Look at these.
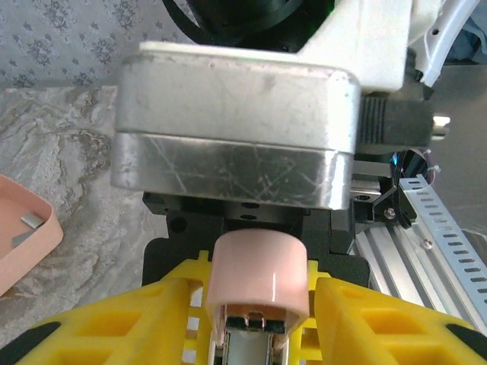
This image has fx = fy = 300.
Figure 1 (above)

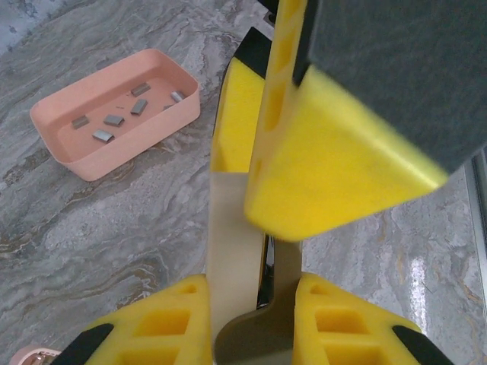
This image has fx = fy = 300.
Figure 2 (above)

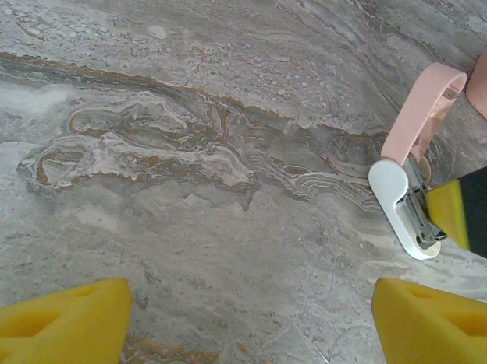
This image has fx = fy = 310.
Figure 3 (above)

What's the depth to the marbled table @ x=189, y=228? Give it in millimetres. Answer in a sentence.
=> The distance from the camera to the marbled table @ x=189, y=228 is 142 mm.
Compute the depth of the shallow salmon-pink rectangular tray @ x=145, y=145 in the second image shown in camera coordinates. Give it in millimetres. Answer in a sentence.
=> The scene depth at the shallow salmon-pink rectangular tray @ x=145, y=145 in the second image shown is 357 mm.
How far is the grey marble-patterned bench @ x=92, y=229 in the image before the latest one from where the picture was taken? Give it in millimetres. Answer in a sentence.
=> The z-distance from the camera to the grey marble-patterned bench @ x=92, y=229 in the image before the latest one is 310 mm.
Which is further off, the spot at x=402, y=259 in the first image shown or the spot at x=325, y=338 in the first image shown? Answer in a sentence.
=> Looking at the spot at x=402, y=259 in the first image shown and the spot at x=325, y=338 in the first image shown, the one further back is the spot at x=402, y=259 in the first image shown.
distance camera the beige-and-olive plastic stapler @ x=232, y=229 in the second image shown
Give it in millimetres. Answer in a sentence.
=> The beige-and-olive plastic stapler @ x=232, y=229 in the second image shown has a depth from the camera of 81 mm.
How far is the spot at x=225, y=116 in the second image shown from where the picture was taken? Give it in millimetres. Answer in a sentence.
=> From where the picture was taken, the spot at x=225, y=116 in the second image shown is about 126 mm away.
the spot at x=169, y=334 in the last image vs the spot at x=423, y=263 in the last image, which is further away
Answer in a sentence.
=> Looking at the spot at x=169, y=334 in the last image and the spot at x=423, y=263 in the last image, the one further back is the spot at x=423, y=263 in the last image.
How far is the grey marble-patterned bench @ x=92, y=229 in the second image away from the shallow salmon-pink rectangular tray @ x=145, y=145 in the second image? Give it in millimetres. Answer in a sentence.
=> The real-world distance between the grey marble-patterned bench @ x=92, y=229 in the second image and the shallow salmon-pink rectangular tray @ x=145, y=145 in the second image is approximately 112 mm.
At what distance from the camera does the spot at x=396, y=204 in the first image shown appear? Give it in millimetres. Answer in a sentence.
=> The distance from the camera to the spot at x=396, y=204 in the first image shown is 358 mm.
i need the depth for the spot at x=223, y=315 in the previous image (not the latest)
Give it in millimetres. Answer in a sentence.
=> Looking through the camera, the spot at x=223, y=315 in the previous image (not the latest) is about 67 mm away.
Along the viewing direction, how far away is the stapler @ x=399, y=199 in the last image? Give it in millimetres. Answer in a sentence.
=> Seen from the camera, the stapler @ x=399, y=199 in the last image lies at a depth of 179 mm.
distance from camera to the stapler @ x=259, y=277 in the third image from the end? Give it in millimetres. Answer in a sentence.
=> The estimated depth of the stapler @ x=259, y=277 in the third image from the end from the camera is 65 mm.
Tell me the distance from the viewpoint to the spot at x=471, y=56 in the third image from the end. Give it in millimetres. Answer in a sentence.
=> The range from the camera to the spot at x=471, y=56 in the third image from the end is 571 mm.
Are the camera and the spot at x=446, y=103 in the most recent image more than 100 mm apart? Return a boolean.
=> true
